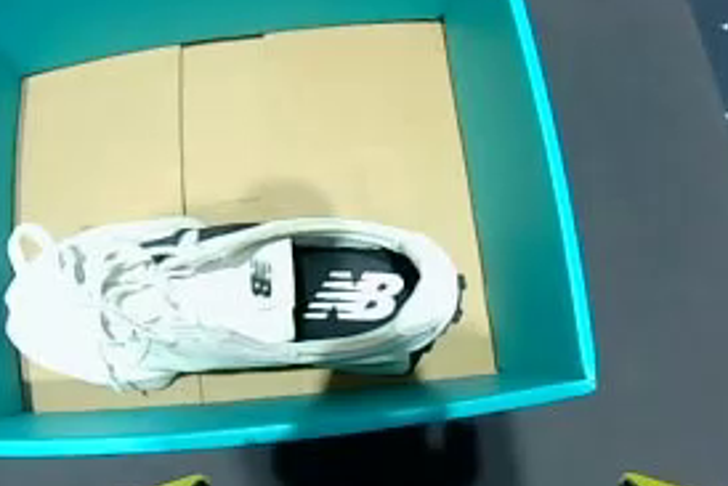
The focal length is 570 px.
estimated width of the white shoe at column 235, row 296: 3.1 inches
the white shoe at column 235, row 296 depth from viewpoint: 11.1 inches
